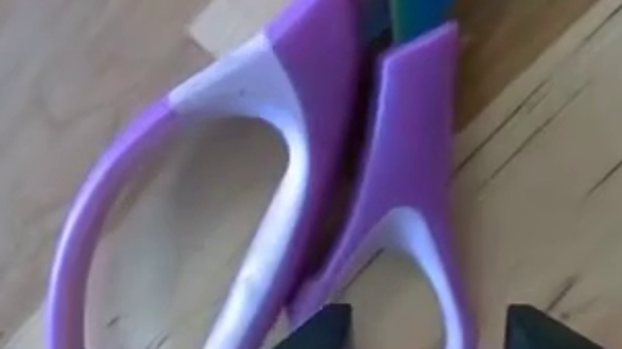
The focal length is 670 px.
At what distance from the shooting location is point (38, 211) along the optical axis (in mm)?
126

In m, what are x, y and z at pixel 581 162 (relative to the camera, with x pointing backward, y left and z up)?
(-0.114, -0.047, 0.002)

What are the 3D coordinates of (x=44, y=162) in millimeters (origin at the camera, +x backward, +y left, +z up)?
(-123, 46, 2)

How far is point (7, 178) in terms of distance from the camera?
0.124 m

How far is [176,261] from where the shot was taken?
121mm

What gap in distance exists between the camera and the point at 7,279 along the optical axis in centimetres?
13.1

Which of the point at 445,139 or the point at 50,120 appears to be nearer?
the point at 445,139

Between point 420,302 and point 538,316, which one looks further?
point 420,302

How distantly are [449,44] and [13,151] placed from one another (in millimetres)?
78

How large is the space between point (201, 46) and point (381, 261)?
0.046 metres

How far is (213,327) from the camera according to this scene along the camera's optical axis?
124 millimetres

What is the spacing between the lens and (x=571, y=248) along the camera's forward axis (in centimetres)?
11.9

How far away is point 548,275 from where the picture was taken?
12.1 centimetres

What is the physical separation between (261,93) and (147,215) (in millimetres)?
37

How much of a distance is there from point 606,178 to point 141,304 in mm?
87

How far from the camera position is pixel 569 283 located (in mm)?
121
